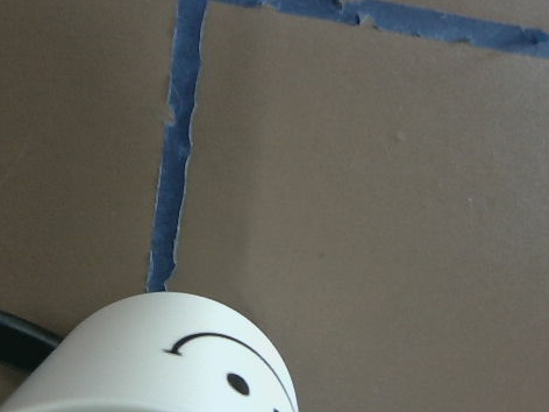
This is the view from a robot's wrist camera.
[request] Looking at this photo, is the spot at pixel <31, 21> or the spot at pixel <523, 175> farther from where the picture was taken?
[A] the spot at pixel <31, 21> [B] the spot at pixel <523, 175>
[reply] [B]
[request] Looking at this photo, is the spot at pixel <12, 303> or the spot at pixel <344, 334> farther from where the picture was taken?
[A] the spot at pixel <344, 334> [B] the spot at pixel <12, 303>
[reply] [A]
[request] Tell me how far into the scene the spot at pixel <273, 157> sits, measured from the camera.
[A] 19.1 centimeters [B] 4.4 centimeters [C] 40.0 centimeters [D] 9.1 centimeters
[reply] [A]
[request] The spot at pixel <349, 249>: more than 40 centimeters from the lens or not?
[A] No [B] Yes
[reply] [A]
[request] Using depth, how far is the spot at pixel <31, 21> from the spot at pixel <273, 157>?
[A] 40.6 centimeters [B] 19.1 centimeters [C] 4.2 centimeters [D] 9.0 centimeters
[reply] [D]
